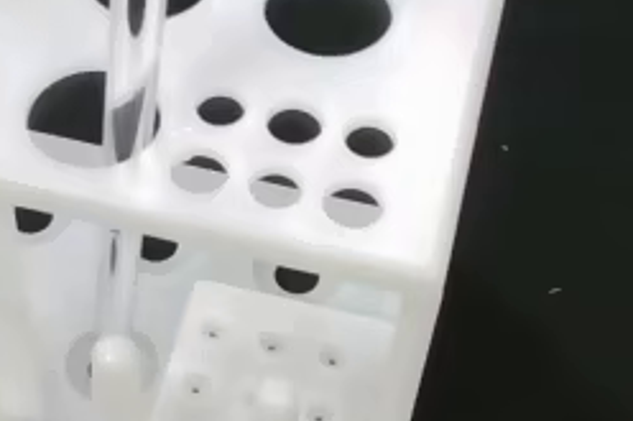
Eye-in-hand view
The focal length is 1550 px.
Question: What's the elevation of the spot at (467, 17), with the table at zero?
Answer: 8.9 cm.

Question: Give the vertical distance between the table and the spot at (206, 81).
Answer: 8.8 cm.

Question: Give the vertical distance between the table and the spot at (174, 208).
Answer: 8.9 cm.

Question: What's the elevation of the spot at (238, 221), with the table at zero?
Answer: 8.9 cm.

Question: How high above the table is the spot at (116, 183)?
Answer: 8.9 cm.

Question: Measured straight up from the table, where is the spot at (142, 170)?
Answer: 8.9 cm.

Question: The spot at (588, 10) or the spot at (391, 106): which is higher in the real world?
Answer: The spot at (391, 106).

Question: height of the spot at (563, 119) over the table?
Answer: 0.0 cm.

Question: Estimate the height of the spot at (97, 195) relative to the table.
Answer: 8.9 cm.

